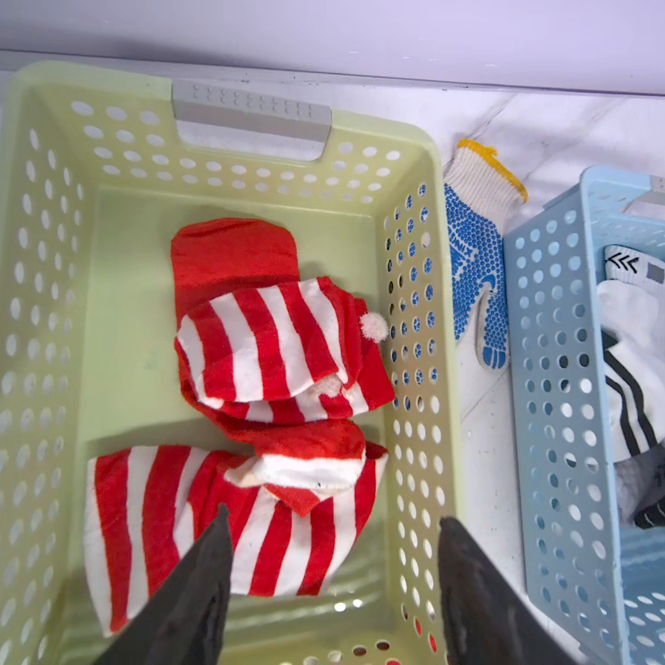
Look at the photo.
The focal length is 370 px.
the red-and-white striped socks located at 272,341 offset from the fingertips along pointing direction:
124 mm.
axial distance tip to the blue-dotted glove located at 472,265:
230 mm.
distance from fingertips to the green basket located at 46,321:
178 mm.
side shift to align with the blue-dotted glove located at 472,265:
107 mm right.
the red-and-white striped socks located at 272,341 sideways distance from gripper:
39 mm left.
